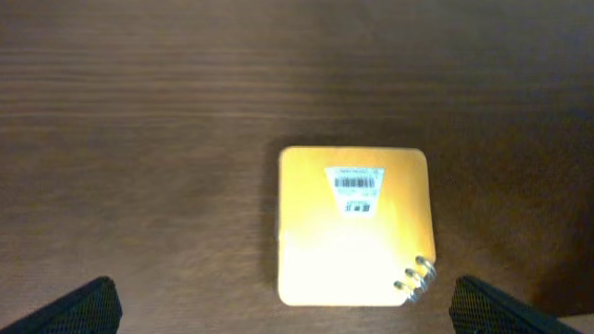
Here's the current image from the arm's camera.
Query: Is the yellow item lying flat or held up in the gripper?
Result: It is lying flat on the surface, not held by the gripper.
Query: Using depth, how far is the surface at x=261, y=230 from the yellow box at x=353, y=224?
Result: 50 millimetres.
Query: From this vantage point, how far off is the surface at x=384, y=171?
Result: 182 millimetres.
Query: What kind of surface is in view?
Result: A dark brown, wood-like surface
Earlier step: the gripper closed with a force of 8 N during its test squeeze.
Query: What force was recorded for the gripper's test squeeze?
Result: 8 N
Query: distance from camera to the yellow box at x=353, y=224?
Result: 173 millimetres.
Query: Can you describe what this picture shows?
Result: A yellow, squarish item with a white barcode label lies on a dark brown wood-like surface, with dark gripper tips at the lower corners of the view.
